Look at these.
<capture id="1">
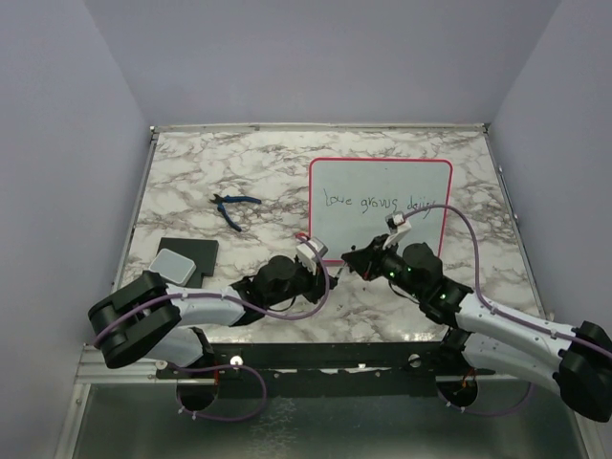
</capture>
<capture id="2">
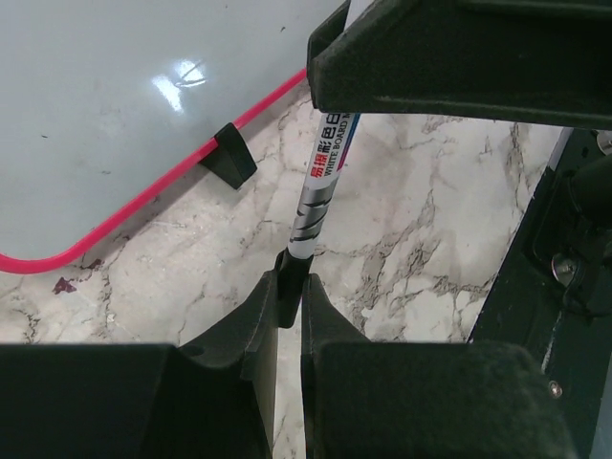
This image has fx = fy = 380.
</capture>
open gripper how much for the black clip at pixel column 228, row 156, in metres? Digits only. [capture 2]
0.024

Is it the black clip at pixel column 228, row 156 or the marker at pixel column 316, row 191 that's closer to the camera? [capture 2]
marker

